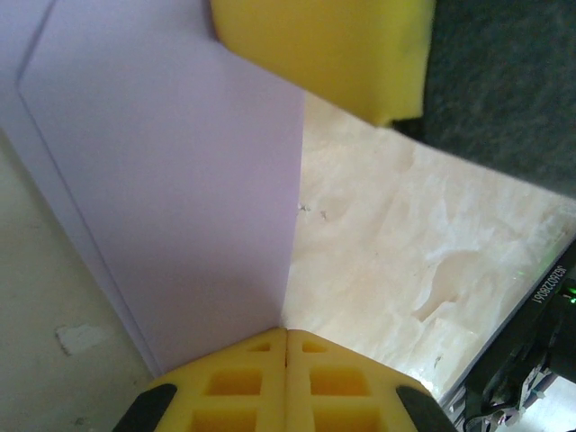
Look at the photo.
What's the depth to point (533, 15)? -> Roughly 0.032 m
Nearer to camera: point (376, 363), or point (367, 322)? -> Point (376, 363)
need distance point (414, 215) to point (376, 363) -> Roughly 0.060 m
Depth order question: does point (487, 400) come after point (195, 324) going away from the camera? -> Yes
